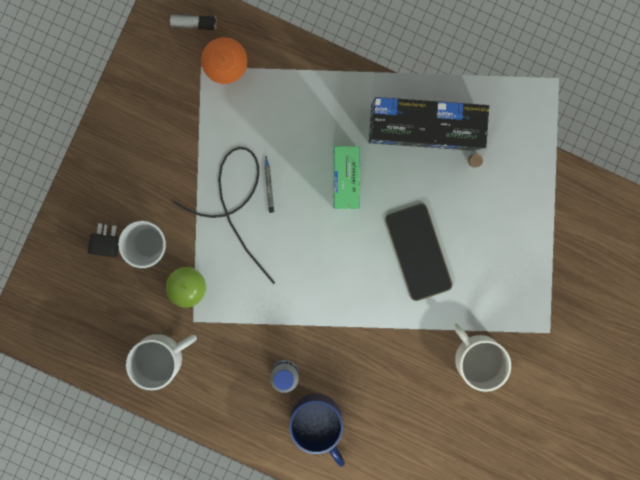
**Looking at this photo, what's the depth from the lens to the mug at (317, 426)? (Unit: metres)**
~2.87 meters

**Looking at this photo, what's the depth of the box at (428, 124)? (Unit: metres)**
~2.65 meters

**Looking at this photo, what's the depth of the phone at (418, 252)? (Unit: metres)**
~2.86 meters

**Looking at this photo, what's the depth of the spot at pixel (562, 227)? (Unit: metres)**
~2.87 meters

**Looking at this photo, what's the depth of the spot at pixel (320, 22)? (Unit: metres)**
~3.50 meters

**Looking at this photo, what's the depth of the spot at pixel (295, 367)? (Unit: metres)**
~2.83 meters

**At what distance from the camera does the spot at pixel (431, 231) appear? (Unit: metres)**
~2.86 meters

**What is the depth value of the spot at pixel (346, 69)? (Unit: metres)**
~2.86 meters

